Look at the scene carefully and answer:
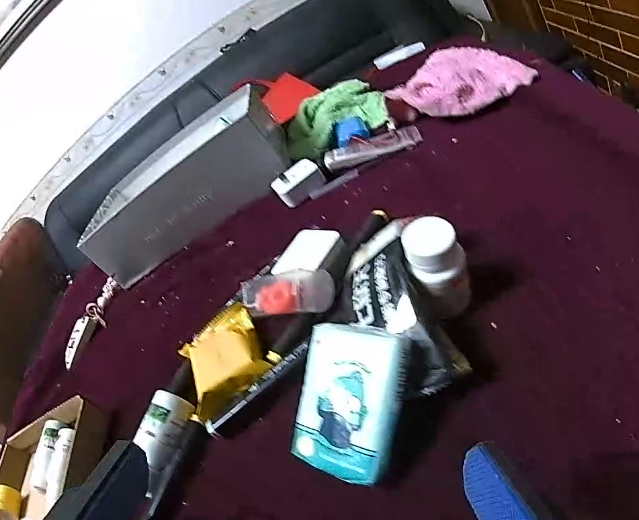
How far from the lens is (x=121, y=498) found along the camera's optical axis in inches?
3.30

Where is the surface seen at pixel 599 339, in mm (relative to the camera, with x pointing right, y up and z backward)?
(145, -34, -176)

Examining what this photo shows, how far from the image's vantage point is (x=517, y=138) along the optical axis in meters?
0.325

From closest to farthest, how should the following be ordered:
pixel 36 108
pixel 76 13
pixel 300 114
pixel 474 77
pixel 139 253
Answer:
pixel 474 77, pixel 139 253, pixel 300 114, pixel 76 13, pixel 36 108

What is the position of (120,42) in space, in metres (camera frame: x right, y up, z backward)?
(-0.770, 0.919, -1.370)

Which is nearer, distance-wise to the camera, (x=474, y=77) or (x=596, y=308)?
(x=596, y=308)

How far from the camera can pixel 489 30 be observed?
3.625 ft

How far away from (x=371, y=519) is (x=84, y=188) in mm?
1688

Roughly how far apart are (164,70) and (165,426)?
1602 millimetres

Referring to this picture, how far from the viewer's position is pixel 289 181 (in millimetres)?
426

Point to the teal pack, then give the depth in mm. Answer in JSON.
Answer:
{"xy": [347, 403], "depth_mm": 192}

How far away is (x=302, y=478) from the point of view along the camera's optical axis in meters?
0.210

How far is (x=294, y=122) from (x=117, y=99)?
132.8cm

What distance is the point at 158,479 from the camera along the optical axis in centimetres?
24.3

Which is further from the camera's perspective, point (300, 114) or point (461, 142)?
point (300, 114)

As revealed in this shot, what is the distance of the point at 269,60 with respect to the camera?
52.66 inches

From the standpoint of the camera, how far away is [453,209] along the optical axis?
1.000 feet

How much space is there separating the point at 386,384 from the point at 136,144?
152.2 cm
